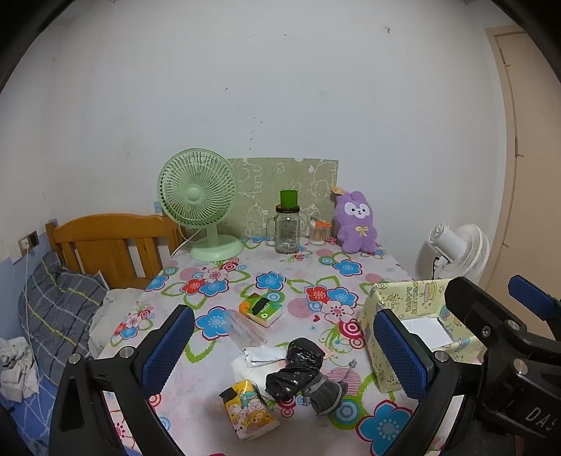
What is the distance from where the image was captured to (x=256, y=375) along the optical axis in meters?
0.26

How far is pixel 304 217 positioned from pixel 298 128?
0.32 meters

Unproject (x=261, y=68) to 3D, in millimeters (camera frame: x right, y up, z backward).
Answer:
(-72, 597, -548)

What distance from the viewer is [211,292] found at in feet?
1.56

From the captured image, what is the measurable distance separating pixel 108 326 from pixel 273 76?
92.4 centimetres

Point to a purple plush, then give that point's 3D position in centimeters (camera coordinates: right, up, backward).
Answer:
[355,223], at (23.0, 7.0, -65.8)

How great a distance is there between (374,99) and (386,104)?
5.3 centimetres

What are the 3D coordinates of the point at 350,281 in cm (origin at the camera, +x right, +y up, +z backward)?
(16.8, -9.0, -51.6)

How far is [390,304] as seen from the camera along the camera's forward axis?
0.34 m

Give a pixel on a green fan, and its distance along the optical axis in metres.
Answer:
(202, 207), 0.510 metres

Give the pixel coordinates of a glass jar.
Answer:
(286, 232)

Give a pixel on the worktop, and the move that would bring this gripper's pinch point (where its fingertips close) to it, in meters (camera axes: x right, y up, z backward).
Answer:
(217, 281), offset (-0.162, -0.055, -0.389)

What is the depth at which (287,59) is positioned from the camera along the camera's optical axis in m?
0.54

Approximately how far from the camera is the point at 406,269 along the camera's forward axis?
0.89 meters

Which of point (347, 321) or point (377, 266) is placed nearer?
point (347, 321)

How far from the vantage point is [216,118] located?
0.61 metres

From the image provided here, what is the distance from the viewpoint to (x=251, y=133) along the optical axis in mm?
646

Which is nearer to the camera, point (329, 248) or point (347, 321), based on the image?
point (347, 321)

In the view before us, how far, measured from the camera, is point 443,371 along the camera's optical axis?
2.03 inches

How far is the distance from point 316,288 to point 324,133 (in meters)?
0.51

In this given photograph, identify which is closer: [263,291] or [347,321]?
[347,321]
